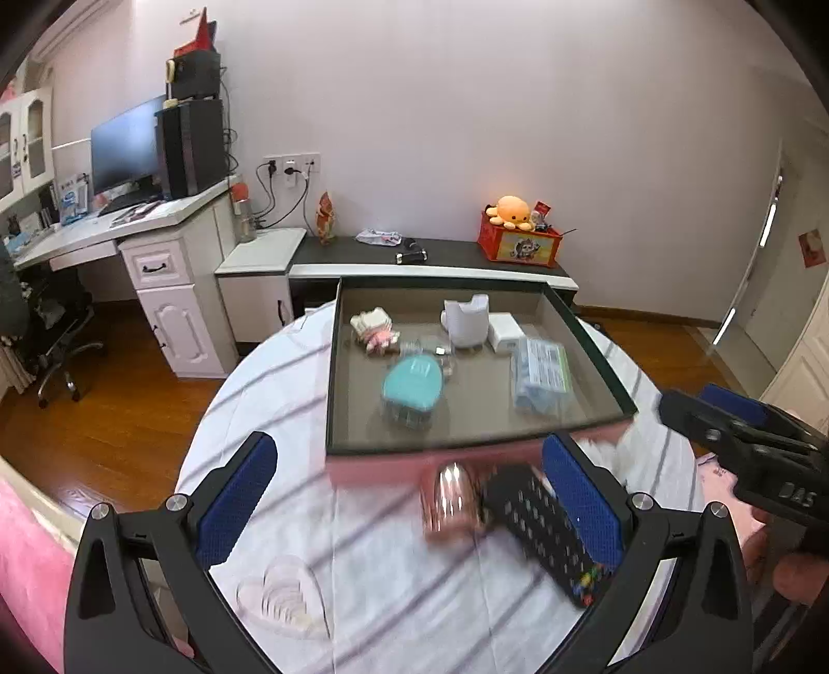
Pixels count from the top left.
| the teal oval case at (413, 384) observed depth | 0.28 m. |
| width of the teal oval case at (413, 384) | 0.05 m. |
